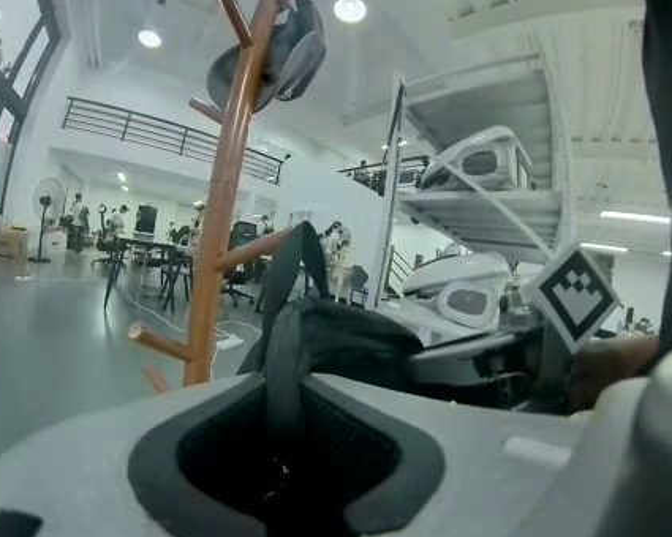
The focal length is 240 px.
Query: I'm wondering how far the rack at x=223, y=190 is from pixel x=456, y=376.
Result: 27.5 centimetres.
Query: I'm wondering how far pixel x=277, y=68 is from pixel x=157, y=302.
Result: 286.7 centimetres.
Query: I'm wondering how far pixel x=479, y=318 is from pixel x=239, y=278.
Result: 278.4 centimetres.
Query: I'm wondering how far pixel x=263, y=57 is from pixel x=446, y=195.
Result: 71.9 centimetres.
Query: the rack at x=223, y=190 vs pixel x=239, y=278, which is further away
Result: Pixel x=239, y=278.
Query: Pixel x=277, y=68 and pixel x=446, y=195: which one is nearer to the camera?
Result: Pixel x=277, y=68.
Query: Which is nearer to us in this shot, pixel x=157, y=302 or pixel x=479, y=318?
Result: Pixel x=479, y=318.
